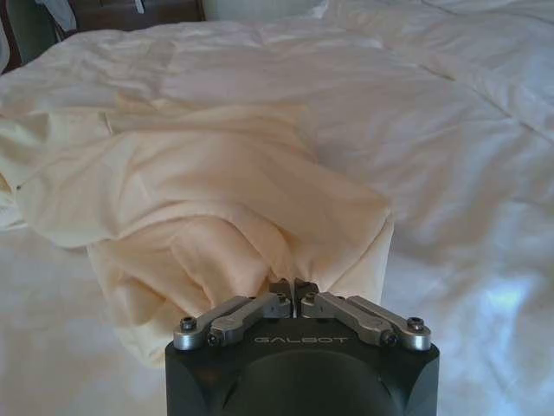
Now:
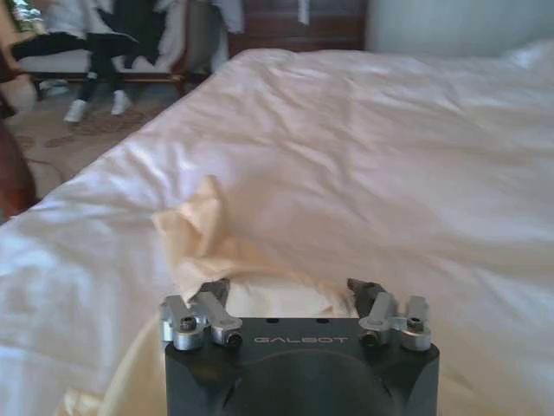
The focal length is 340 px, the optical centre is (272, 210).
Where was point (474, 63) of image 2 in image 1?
[281, 18]
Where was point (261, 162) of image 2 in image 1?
[80, 96]
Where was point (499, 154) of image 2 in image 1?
[277, 60]
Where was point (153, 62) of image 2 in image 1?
out of view
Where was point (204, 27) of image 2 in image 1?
[32, 29]
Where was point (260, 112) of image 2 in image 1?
[85, 71]
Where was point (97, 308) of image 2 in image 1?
out of view
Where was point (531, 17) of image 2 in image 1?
out of view
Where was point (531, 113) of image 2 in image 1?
[308, 36]
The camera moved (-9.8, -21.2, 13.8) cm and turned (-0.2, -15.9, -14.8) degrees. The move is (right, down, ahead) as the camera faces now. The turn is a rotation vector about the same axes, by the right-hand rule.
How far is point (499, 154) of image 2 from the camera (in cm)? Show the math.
Same point in image 1: (277, 60)
Lens distortion: small
With the camera's turn undone = (277, 60) rotated by (0.2, 15.9, 14.8) degrees = (415, 69)
Shift in y = 69 - 154 = -85 px
Pixels from centre = 69 - 210 = -141 px
Depth = (focal length × move down - pixels from centre × move ahead) / shift = (340 × (-21.2) - (-141) × 13.8) / (-85) = (-7208 - (-1945.8)) / (-85) = -5262.2 / (-85) = 61.9 cm
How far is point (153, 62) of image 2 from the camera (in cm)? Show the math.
Same point in image 1: out of view, so can't triangulate
Depth by eye ≈ 280.9 cm
